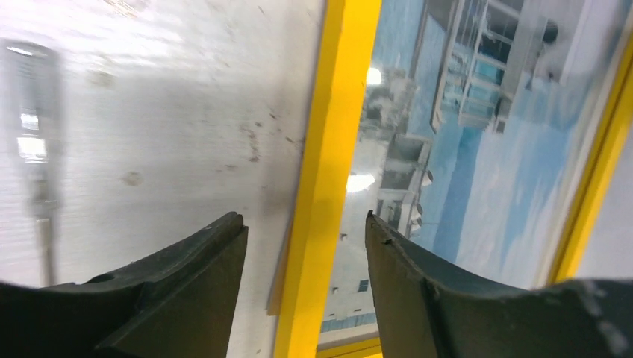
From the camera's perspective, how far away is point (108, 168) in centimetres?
14.8

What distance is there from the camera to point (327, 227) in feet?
0.600

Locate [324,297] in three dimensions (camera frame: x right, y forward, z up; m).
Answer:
(0.006, 0.197, -0.070)

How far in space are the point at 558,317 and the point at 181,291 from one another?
75mm

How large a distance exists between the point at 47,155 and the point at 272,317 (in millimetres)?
151

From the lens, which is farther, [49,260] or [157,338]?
[49,260]

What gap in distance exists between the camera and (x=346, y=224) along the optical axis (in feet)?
0.709

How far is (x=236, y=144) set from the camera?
17.1 cm

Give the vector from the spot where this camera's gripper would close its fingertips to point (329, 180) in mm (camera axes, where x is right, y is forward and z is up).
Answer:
(13, 26, 18)

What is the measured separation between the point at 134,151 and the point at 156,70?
39 millimetres

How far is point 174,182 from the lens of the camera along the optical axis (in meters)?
0.163

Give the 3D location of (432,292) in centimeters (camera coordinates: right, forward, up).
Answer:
(2.3, 6.3, -2.1)

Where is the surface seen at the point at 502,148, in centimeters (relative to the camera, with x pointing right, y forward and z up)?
(15.5, 26.4, 2.8)

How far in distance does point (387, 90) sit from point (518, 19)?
0.126 m

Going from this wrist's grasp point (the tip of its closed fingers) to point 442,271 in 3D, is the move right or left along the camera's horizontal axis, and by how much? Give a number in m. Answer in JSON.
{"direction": "right", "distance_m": 0.037}

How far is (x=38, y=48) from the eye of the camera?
127 millimetres

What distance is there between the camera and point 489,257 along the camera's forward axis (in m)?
0.299

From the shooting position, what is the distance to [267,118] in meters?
0.175

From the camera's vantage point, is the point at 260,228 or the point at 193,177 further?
the point at 260,228

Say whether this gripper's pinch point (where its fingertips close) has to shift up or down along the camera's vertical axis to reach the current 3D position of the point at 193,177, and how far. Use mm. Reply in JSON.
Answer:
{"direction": "up", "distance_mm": 20}

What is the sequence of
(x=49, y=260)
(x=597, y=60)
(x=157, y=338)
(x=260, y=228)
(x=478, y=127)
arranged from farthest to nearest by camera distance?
(x=597, y=60) → (x=478, y=127) → (x=260, y=228) → (x=49, y=260) → (x=157, y=338)

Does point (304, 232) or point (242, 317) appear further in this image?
point (242, 317)

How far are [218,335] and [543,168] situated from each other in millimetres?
318

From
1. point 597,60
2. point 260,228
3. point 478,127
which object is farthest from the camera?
point 597,60

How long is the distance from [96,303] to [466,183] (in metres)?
0.258

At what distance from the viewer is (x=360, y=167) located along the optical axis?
20.8 cm

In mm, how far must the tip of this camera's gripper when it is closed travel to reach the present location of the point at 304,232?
33
